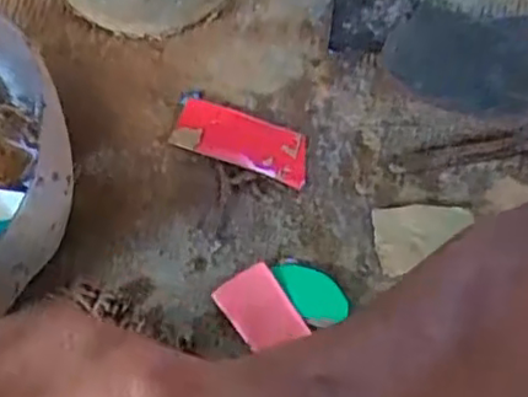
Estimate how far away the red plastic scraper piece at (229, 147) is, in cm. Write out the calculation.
Opposite edges: (176, 118), (306, 167)
True span ≈ 11.2 cm
Span in pixels = √((306 − 176)² + (167 − 118)²) = 139 px
Focal length ≈ 750 px
Distance from the camera = focal length × true span / span in pixels = 750 × 11.2 / 139 = 60.4 cm
